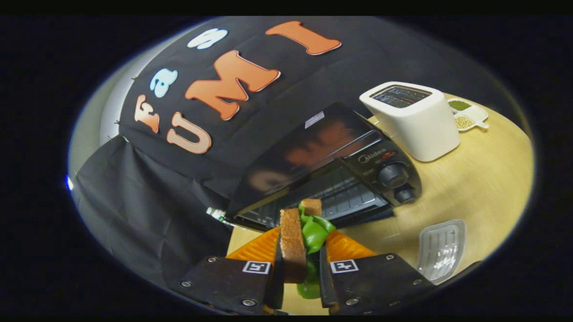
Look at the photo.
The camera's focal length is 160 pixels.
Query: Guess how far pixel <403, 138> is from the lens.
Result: Roughly 22.2 centimetres from the viewpoint.
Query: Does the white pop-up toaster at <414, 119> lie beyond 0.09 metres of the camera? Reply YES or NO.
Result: YES
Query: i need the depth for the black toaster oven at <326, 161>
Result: That's 17.0 centimetres.
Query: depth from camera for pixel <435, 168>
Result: Pixel <435, 168> sits about 19.2 centimetres away.
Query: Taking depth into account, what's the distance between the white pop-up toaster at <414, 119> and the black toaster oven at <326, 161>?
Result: 15.1 centimetres
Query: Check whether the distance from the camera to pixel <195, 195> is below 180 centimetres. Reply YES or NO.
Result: YES
